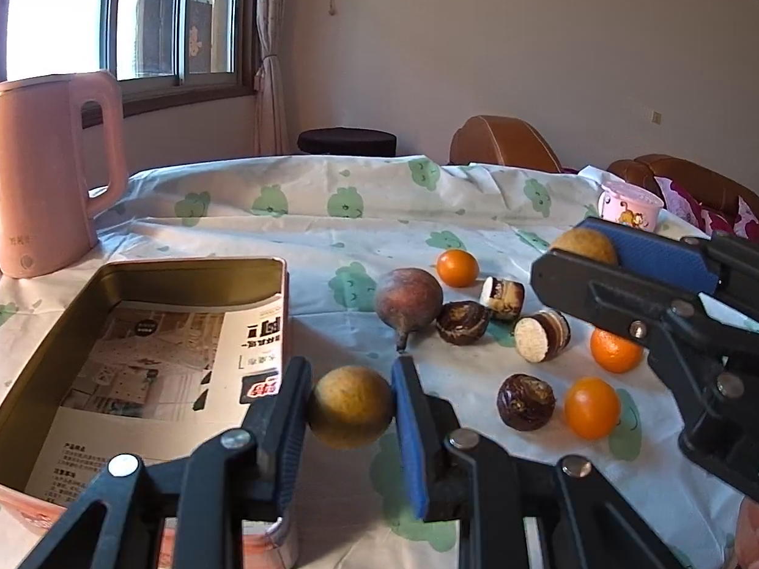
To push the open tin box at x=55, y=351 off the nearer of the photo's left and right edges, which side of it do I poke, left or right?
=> right
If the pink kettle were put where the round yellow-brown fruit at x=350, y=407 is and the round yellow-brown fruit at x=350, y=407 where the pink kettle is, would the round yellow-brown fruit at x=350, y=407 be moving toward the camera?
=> no
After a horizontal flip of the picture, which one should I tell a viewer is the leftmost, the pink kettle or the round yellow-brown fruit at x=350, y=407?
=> the round yellow-brown fruit
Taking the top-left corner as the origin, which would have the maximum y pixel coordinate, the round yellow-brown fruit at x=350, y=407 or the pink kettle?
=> the round yellow-brown fruit
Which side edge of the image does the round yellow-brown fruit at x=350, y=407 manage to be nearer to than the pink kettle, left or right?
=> right
